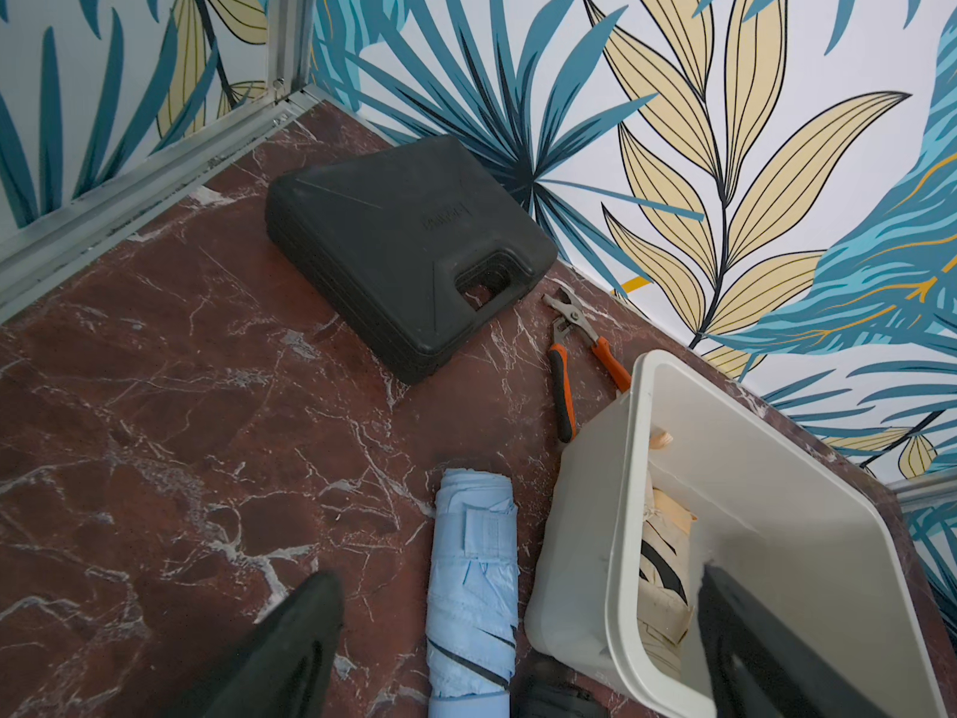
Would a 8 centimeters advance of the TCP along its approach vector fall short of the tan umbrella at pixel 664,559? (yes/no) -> yes
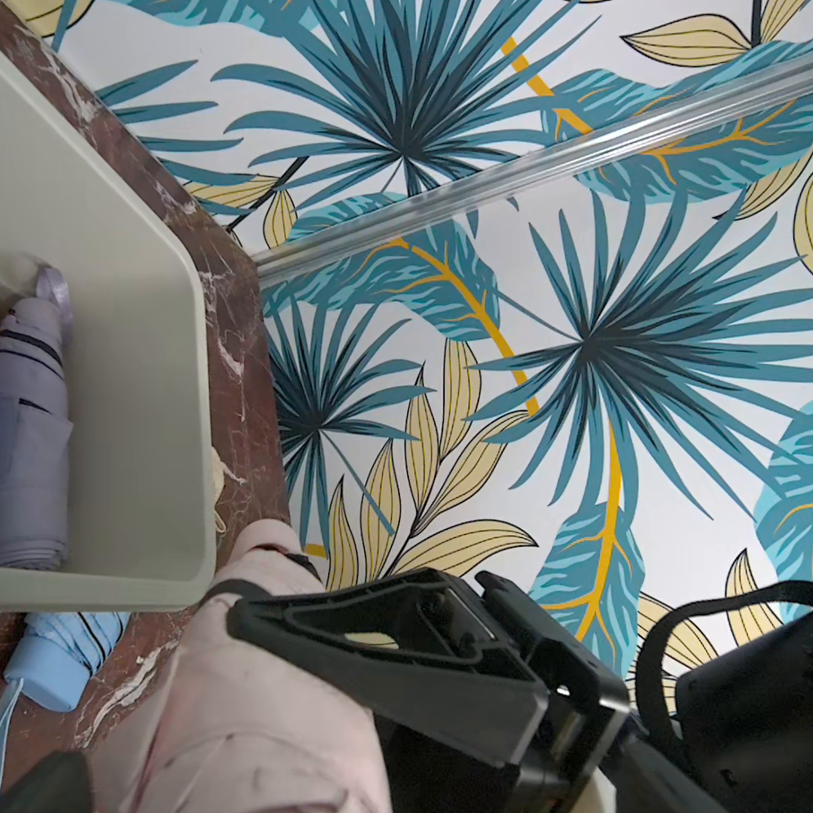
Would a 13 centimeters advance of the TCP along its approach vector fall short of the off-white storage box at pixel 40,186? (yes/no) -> yes
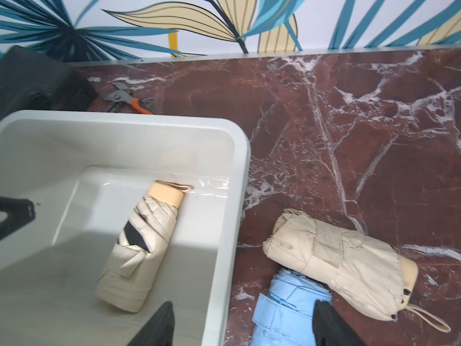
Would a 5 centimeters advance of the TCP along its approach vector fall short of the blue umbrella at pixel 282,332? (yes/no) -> yes
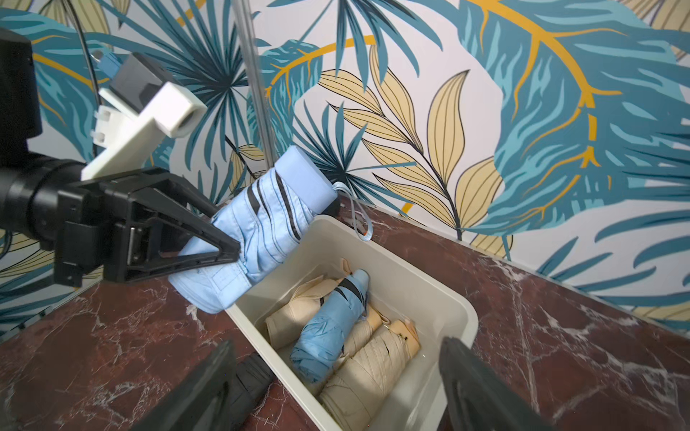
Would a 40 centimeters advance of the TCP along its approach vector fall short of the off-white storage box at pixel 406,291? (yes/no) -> no
